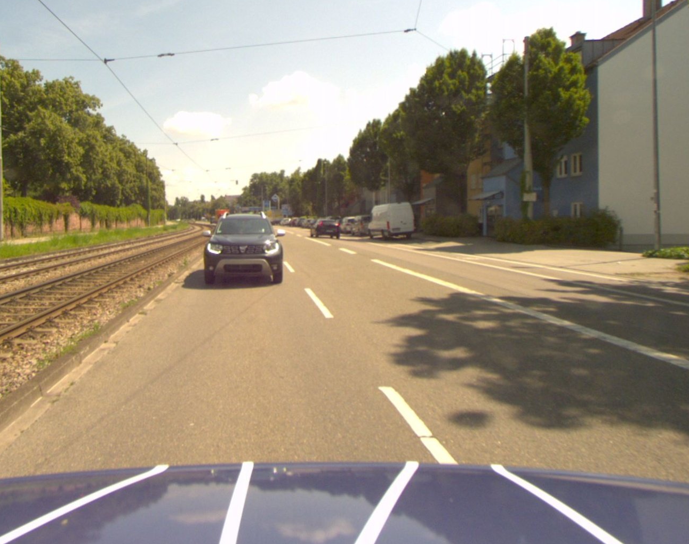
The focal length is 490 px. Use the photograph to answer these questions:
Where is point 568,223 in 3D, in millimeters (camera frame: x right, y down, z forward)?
(10858, -2614, 27100)

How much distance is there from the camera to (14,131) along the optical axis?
36974 millimetres

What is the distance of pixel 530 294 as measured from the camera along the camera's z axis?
1095cm

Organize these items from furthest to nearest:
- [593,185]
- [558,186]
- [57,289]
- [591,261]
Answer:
[558,186] > [593,185] > [591,261] > [57,289]

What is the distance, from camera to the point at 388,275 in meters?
13.7

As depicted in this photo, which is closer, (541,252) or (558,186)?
(541,252)

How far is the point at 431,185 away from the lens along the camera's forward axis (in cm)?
4263

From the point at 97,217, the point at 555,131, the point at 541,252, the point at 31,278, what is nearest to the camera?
the point at 31,278

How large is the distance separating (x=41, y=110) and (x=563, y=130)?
1497 inches

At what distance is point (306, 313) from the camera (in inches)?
335

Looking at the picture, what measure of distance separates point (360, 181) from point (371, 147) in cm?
422

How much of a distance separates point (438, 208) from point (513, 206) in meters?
11.3

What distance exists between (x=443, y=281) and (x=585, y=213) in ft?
59.5

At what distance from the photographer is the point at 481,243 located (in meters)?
28.9

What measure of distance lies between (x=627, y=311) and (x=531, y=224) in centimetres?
1821

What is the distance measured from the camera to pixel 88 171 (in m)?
41.9

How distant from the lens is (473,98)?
34.1 meters

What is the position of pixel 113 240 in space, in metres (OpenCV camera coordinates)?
(-14.32, -1.85, 27.72)

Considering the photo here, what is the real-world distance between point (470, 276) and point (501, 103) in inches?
695

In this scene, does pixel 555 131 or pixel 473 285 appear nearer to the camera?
pixel 473 285

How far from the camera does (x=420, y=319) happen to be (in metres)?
8.05

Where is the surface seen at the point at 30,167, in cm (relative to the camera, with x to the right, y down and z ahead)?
(-2818, -919, 3820)

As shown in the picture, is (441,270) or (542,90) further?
(542,90)
